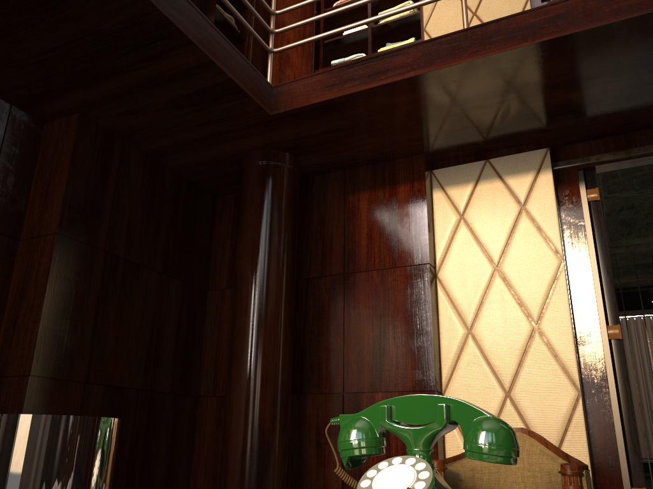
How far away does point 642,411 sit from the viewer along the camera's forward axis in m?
3.89

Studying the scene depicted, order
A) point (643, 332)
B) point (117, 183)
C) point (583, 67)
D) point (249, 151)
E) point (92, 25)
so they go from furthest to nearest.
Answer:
point (643, 332)
point (249, 151)
point (117, 183)
point (583, 67)
point (92, 25)

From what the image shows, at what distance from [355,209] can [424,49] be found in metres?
0.96

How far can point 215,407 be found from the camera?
3067 millimetres

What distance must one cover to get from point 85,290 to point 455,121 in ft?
6.16

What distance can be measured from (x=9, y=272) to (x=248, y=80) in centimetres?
135

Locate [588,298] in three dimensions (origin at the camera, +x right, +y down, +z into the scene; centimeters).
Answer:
(121, 25, 261)

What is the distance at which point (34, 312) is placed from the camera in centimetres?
236

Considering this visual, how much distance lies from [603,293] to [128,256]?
2285mm

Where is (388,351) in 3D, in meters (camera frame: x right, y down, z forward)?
(0.30, 0.52, 2.72)

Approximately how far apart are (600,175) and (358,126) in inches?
64.3

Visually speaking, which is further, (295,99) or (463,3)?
(295,99)

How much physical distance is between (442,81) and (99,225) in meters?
1.70

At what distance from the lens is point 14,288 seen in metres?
2.47

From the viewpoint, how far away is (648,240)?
3.98 m

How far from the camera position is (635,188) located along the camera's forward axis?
140 inches

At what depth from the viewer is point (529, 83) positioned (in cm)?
239

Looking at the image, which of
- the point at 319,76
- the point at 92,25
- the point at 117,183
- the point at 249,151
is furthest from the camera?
the point at 249,151

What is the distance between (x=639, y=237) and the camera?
3.95 m

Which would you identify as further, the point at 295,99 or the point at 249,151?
the point at 249,151

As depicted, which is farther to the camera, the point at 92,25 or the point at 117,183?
the point at 117,183

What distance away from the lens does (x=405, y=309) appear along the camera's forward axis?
275cm

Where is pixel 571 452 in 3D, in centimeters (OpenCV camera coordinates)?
(101, 86, 234)
